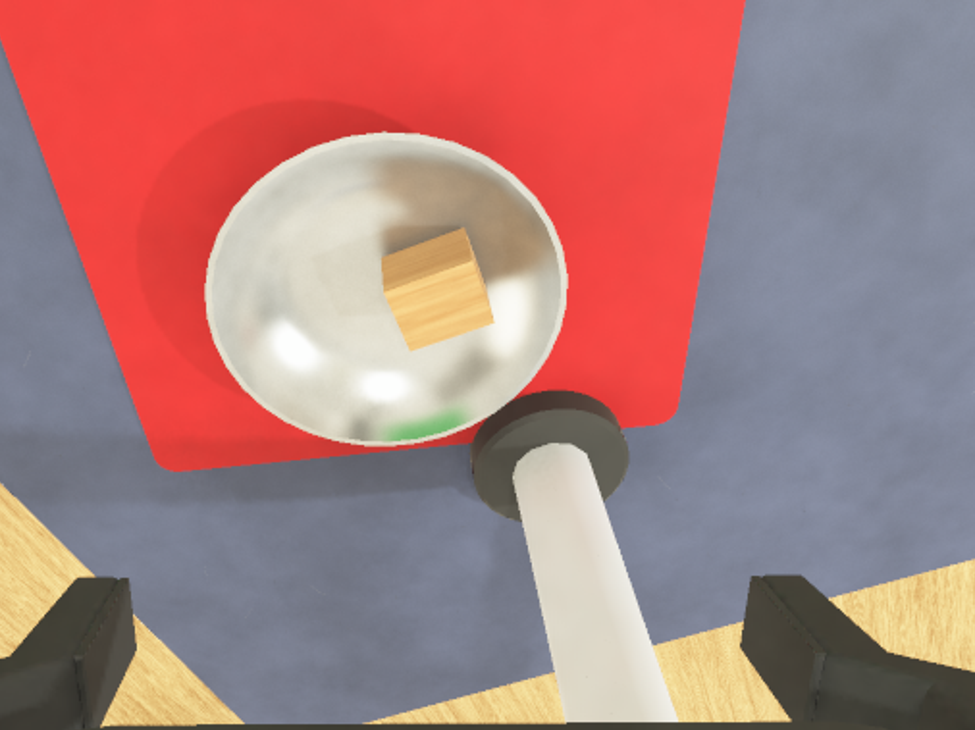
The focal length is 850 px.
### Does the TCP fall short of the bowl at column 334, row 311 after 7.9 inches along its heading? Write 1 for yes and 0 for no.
1

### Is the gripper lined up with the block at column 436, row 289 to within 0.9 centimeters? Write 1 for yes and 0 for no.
0

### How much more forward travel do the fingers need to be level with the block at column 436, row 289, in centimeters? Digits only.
25.7

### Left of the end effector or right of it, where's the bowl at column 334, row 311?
left

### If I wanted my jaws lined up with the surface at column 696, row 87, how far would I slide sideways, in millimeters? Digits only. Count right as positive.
+127

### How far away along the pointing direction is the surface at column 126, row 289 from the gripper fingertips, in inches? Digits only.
11.6

